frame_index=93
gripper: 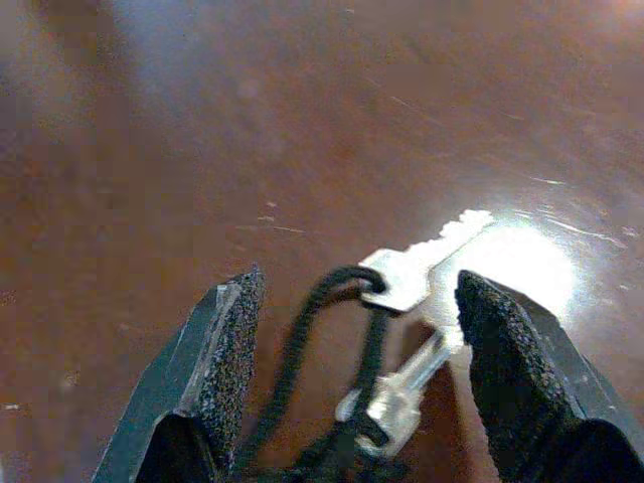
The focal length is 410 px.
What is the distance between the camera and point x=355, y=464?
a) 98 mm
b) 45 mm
a
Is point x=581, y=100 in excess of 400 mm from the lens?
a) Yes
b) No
b
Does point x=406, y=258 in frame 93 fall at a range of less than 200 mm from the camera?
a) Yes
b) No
a
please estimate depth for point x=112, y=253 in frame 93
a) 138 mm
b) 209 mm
a
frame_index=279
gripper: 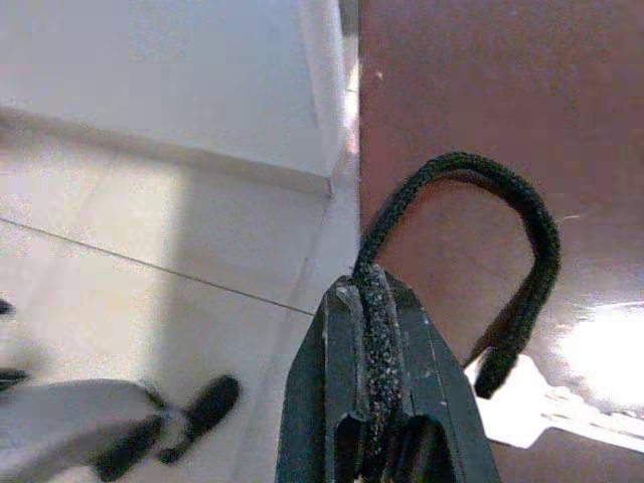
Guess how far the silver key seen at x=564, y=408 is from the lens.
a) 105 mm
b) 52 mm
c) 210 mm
a
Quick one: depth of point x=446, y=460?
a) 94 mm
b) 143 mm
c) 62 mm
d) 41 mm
c
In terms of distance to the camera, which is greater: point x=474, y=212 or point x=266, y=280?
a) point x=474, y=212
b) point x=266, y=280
b
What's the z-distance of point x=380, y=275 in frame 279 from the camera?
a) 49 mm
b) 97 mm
b
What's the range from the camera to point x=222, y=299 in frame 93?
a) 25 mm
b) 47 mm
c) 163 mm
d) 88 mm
d
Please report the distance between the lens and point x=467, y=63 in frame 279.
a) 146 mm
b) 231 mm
a
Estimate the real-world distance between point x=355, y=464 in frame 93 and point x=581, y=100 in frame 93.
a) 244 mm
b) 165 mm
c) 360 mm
b
